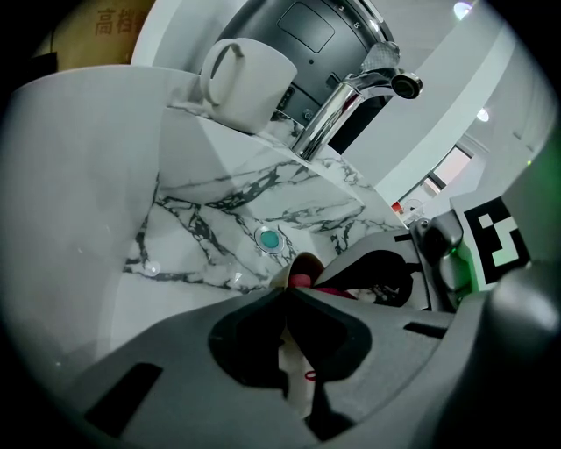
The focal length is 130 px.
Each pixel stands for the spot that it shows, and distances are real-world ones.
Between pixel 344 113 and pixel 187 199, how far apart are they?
0.277 metres

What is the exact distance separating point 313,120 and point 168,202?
0.253 metres

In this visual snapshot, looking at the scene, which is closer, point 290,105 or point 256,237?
point 256,237

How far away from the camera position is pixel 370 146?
16.19 inches

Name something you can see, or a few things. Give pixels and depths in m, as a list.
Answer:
- cloth (301, 280): 0.134 m
- bowl (305, 262): 0.151 m

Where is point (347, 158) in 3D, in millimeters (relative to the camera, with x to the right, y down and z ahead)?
(282, -281, 501)

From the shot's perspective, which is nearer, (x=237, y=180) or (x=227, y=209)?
(x=237, y=180)

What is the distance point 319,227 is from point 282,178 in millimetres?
172

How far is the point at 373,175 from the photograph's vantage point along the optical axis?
392 millimetres

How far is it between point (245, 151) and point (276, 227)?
15.7 centimetres

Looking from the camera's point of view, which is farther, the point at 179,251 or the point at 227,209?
the point at 227,209

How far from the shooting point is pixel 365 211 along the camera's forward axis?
0.287 m

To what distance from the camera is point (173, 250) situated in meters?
0.135

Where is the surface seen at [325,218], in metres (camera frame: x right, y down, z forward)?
(0.099, -0.011, 0.292)

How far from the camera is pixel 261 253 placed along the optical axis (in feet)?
0.685

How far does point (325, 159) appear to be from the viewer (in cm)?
25.9

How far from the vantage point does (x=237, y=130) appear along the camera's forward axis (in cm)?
13.0

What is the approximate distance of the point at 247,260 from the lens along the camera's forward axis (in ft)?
0.617
